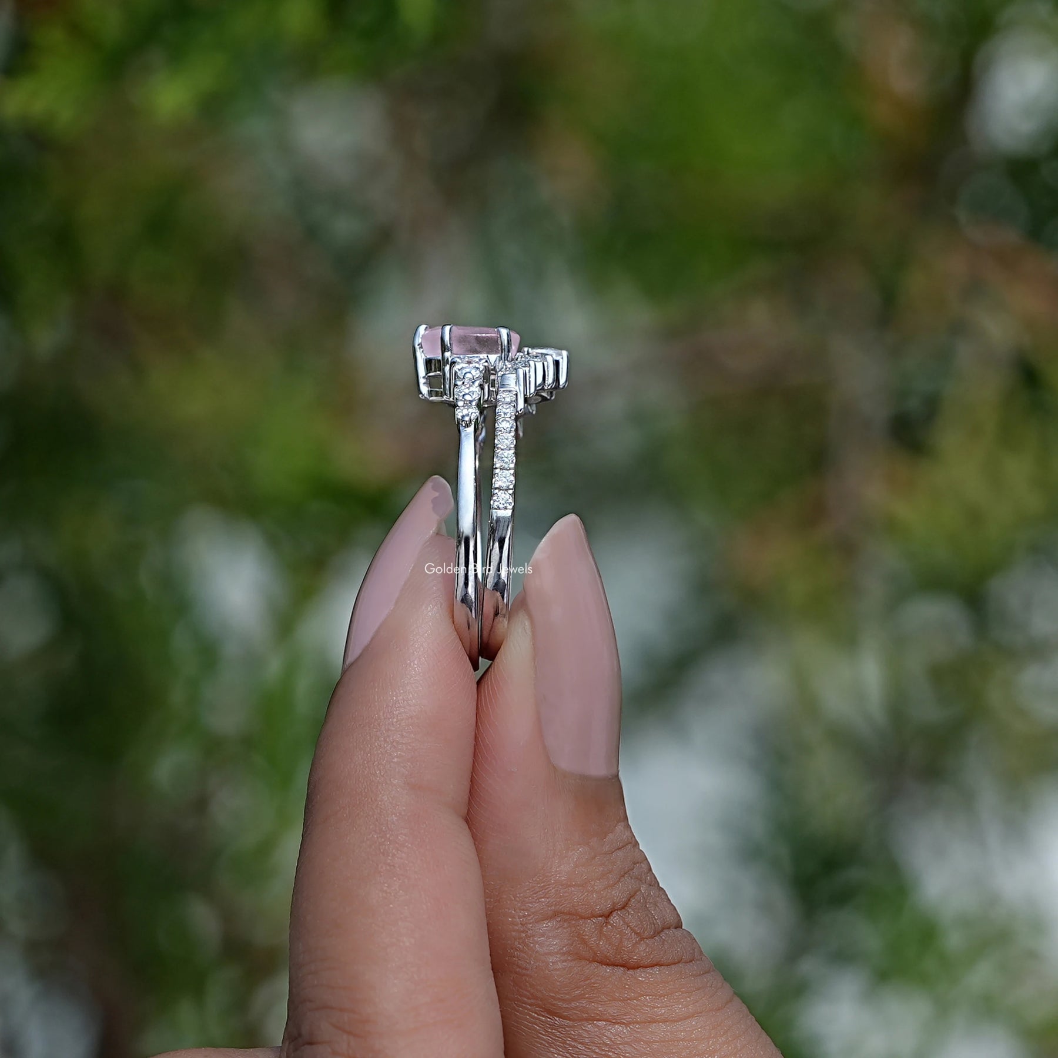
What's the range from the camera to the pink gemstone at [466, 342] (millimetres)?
Approximately 115 millimetres
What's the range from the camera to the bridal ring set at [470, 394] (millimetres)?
Approximately 113 millimetres
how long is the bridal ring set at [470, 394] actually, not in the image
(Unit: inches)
Approximately 0.9 inches
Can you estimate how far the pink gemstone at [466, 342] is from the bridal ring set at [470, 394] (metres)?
Approximately 0.004 metres
